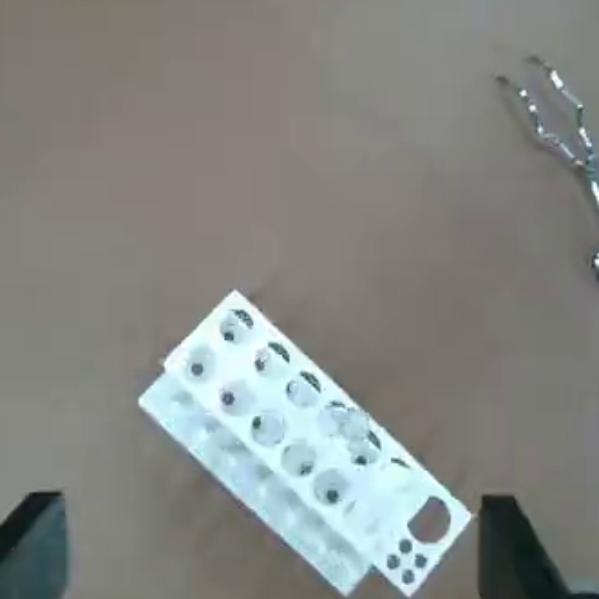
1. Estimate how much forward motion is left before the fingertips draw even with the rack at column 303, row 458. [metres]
~0.293 m
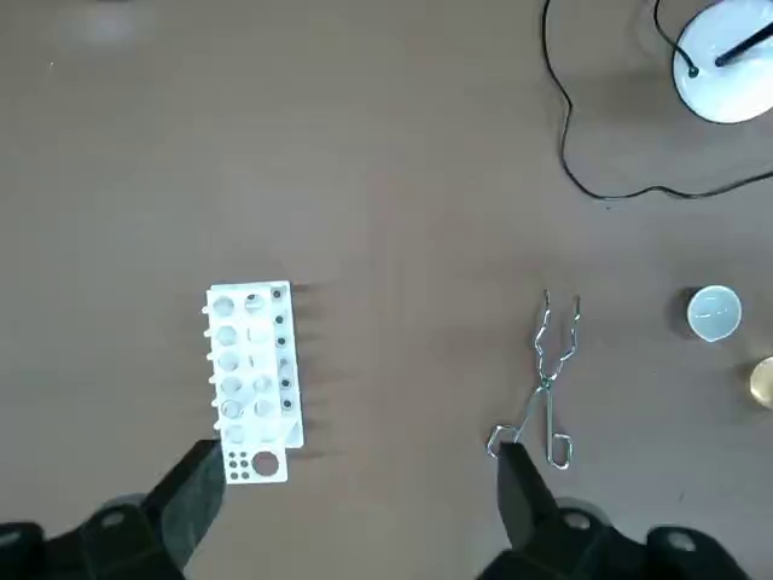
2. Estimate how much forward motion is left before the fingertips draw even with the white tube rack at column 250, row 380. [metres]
~0.350 m
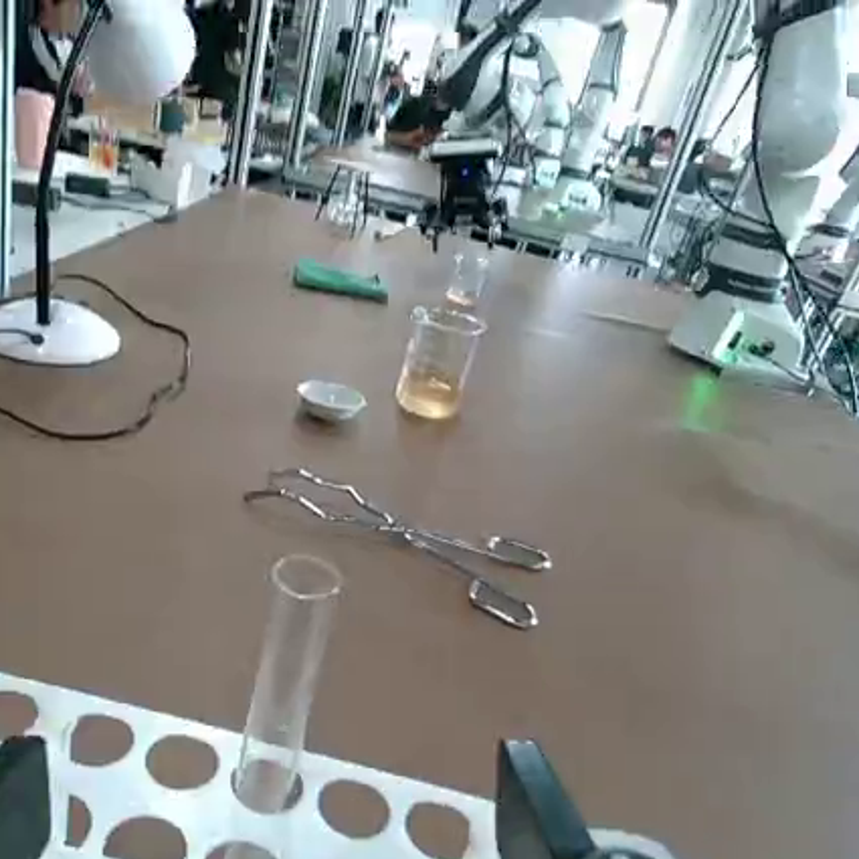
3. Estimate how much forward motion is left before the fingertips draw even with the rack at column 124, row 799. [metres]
~0.070 m
